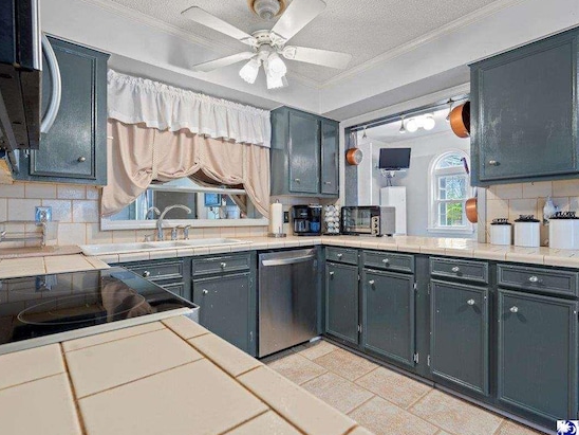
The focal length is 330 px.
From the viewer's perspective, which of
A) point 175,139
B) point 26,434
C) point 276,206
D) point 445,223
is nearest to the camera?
point 26,434

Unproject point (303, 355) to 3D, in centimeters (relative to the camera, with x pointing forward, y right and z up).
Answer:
(269, 12, -113)

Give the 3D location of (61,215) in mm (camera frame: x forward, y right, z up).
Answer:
(2224, -1552, 14)

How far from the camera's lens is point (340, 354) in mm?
2699

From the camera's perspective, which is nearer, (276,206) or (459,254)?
(459,254)

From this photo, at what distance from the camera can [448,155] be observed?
236 inches

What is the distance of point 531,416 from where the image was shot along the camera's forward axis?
175 cm

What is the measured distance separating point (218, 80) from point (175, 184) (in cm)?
92

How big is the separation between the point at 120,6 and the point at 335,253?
2.35 metres

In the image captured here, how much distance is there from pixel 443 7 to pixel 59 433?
9.03 ft

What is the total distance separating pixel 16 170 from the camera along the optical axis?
1592mm

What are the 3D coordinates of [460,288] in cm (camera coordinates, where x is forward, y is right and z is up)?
(202, 106, -44)

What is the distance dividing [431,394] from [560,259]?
3.71 ft

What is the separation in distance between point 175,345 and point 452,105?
2936 mm

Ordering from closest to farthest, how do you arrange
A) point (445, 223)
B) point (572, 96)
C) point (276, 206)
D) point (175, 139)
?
point (572, 96) < point (175, 139) < point (276, 206) < point (445, 223)

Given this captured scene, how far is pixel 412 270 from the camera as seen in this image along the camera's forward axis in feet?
7.42

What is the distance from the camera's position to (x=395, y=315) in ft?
7.80

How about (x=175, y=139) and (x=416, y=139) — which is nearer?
(x=175, y=139)

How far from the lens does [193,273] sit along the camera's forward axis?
2170 millimetres

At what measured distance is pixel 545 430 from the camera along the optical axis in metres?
1.72

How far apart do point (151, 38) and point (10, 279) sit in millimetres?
1858

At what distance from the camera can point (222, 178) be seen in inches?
115

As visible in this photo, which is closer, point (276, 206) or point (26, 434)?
point (26, 434)
